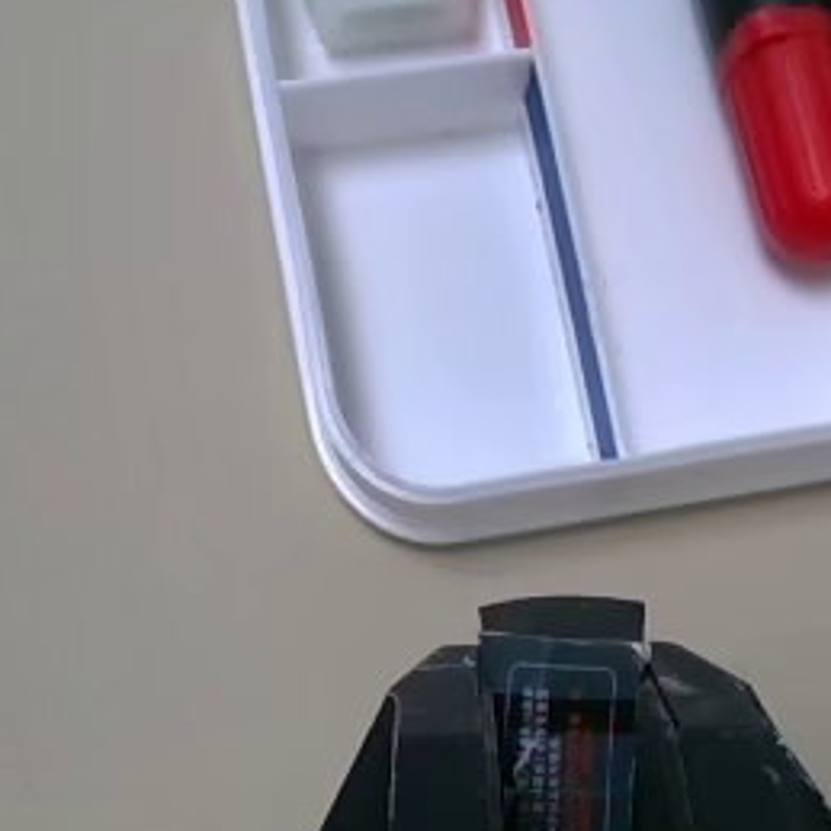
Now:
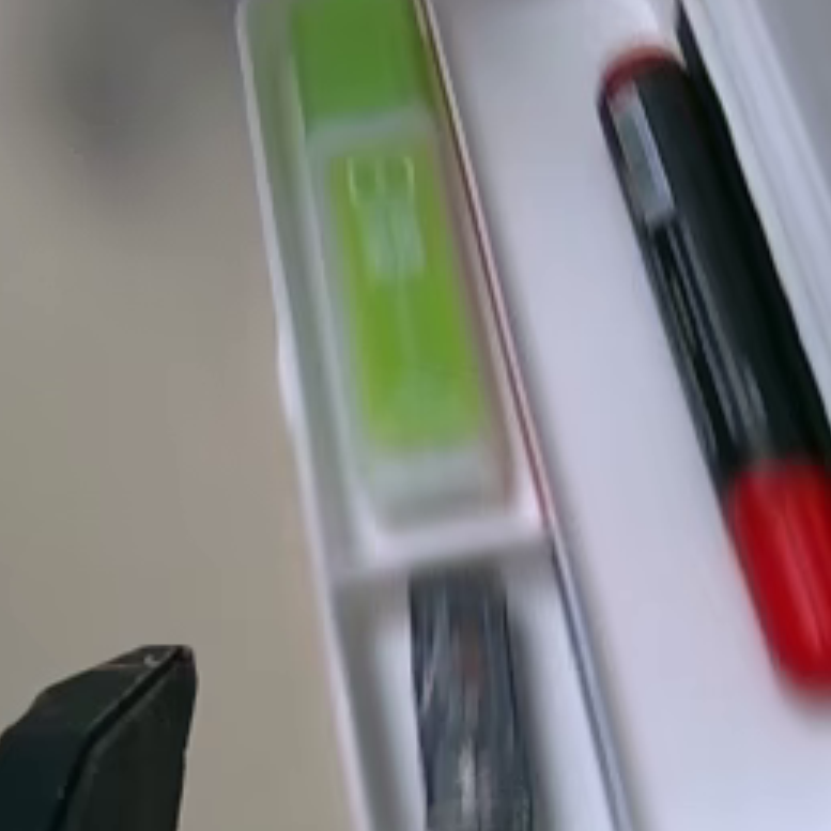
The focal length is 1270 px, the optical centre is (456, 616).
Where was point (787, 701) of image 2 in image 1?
[774, 266]
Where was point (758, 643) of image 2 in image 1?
[746, 203]
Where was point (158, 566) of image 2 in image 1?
[65, 85]
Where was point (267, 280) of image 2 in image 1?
out of view
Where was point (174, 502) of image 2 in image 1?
[82, 12]
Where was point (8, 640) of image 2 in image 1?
out of view
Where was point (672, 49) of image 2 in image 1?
out of view
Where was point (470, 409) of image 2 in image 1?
out of view
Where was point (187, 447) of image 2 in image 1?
out of view
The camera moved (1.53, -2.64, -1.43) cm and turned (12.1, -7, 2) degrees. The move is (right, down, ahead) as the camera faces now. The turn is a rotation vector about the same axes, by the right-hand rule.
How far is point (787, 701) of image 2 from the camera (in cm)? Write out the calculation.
Match in image 1: (774, 266)
Lens distortion: small
With the camera's turn undone = (774, 266) rotated by (-12.1, 7, -2) degrees = (922, 522)
Disparity in y = 522 - 701 = -179 px
Pixels from centre = 522 - 616 = -94 px
Depth = (focal length * move down - pixels from centre * move ahead) / disparity = (1270 * (-2.64) - (-94) * (-1.43)) / (-179) = (-3352.8 - 134.42) / (-179) = -3487.22 / (-179) = 19.5 cm
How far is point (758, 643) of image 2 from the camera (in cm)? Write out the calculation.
Match in image 1: (746, 203)
Lens distortion: small
With the camera's turn undone = (746, 203) rotated by (-12.1, 7, -2) degrees = (888, 463)
Disparity in y = 463 - 643 = -180 px
Pixels from centre = 463 - 616 = -153 px
Depth = (focal length * move down - pixels from centre * move ahead) / disparity = (1270 * (-2.64) - (-153) * (-1.43)) / (-180) = (-3352.8 - 218.79) / (-180) = -3571.59 / (-180) = 19.8 cm
